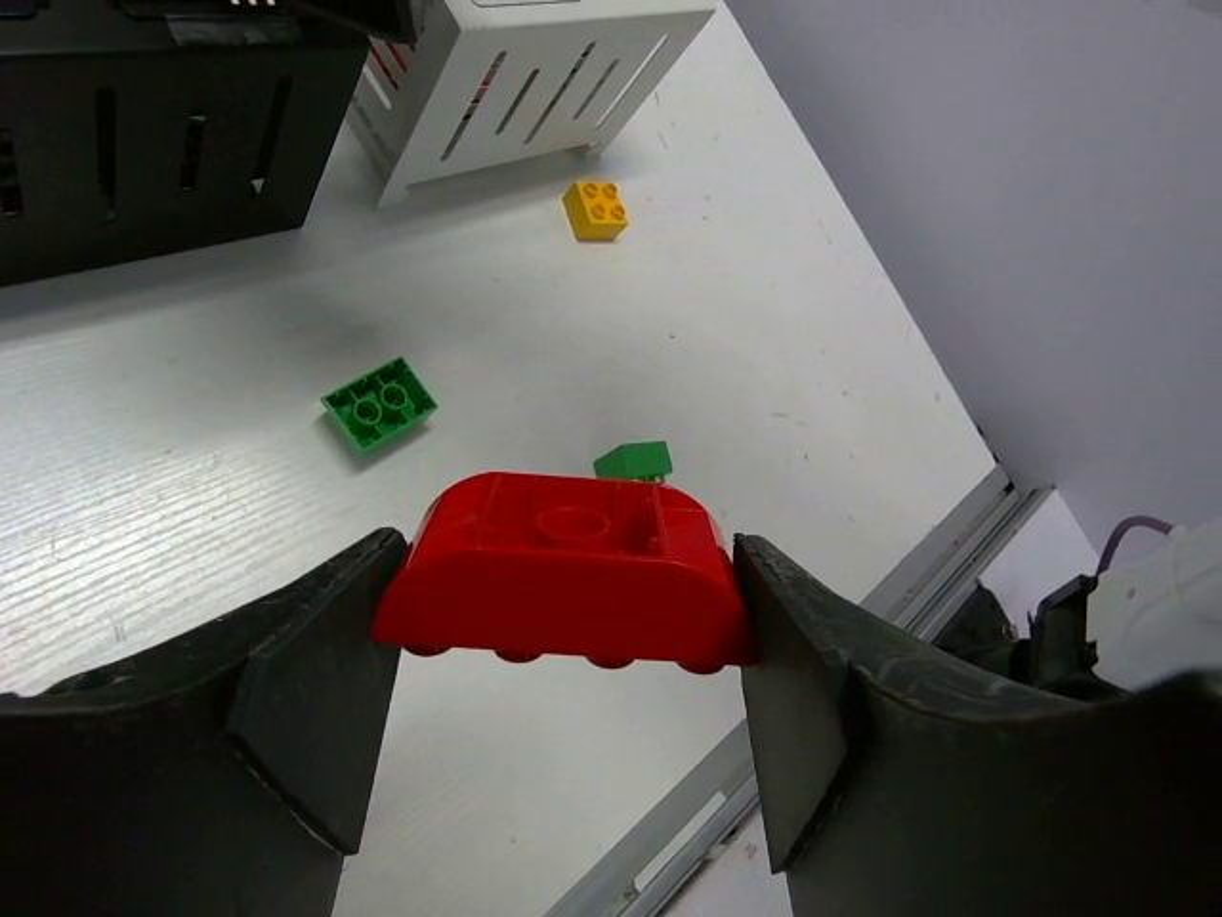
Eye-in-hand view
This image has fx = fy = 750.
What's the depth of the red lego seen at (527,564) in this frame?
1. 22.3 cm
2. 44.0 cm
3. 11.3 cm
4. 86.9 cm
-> 3
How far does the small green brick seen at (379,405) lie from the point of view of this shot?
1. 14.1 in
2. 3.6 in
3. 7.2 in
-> 1
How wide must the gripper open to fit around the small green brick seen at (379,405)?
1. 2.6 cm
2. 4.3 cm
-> 2
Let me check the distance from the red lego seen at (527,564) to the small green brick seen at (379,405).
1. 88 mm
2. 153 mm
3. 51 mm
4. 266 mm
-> 4
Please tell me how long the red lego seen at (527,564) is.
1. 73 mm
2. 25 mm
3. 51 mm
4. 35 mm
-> 3
